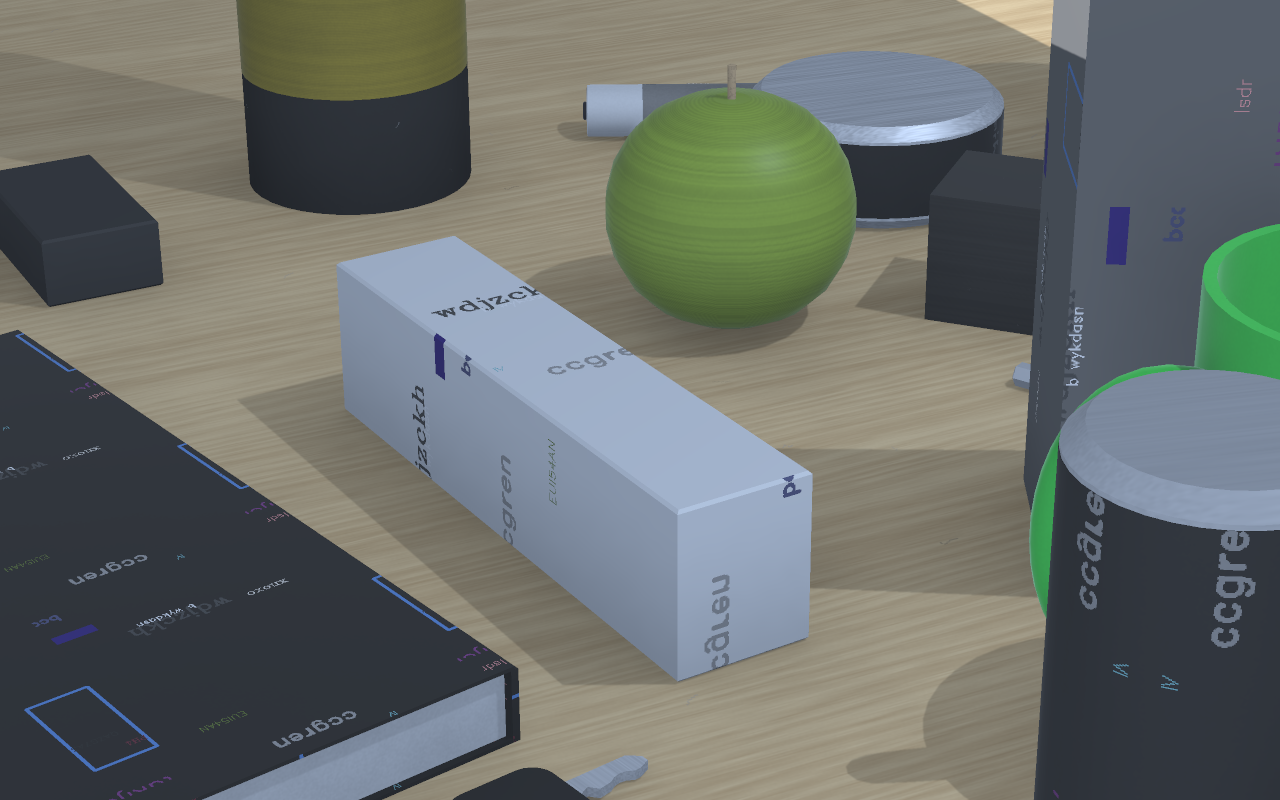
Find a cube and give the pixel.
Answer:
(985, 243)

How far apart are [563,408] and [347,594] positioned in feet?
0.23

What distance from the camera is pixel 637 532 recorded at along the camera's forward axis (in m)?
0.62

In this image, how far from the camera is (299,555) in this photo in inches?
25.20

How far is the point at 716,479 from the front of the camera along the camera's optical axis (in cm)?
61.8

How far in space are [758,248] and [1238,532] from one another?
1.170 feet

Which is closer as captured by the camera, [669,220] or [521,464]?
[521,464]

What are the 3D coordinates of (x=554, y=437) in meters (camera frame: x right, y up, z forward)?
(-0.021, -0.009, 0.648)

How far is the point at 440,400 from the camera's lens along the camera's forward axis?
699mm

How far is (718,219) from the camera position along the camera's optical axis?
0.76m

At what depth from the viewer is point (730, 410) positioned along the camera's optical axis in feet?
2.48

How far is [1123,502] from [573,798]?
0.19m

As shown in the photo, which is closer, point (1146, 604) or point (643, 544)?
point (1146, 604)

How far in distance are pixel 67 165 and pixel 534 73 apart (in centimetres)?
21.3

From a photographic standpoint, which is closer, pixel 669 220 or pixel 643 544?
pixel 643 544

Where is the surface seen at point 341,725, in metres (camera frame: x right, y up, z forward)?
(-0.064, -0.069, 0.573)

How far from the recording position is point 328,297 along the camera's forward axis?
2.717ft

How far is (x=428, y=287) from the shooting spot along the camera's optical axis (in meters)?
0.72
